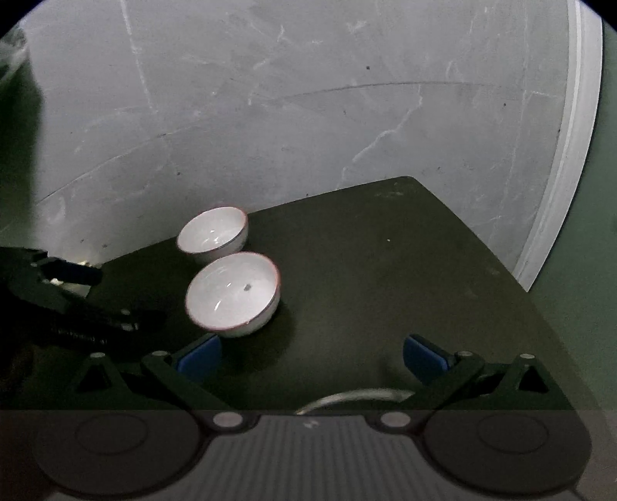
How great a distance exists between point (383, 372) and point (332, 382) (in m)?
0.040

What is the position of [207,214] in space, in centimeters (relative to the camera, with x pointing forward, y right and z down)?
(31.9, -12.8, -6.9)

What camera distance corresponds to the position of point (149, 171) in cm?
29.2

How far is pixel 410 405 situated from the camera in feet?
0.212

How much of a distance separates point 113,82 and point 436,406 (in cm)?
37.2

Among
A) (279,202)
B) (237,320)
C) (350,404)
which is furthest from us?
(279,202)

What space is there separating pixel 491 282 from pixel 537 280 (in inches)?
27.97

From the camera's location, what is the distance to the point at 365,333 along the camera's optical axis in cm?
23.3

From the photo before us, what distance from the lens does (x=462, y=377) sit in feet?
0.246

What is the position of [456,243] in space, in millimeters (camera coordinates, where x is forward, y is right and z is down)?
(298, 161, -34)

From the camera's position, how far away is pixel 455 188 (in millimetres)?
465

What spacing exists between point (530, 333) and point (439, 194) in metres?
0.321

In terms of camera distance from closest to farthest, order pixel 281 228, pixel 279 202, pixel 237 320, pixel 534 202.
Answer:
pixel 237 320
pixel 281 228
pixel 279 202
pixel 534 202

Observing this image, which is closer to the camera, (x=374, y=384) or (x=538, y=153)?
(x=374, y=384)

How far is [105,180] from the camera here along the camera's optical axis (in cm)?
27.4

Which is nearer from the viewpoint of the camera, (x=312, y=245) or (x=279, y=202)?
(x=312, y=245)

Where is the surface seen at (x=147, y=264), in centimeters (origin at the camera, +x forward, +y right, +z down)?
(31.6, -21.1, -1.0)

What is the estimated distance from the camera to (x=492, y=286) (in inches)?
9.90

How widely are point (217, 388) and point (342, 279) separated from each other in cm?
15.1

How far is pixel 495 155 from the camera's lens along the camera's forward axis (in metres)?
0.434

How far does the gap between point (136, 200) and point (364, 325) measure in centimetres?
31.4

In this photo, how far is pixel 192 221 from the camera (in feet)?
1.022
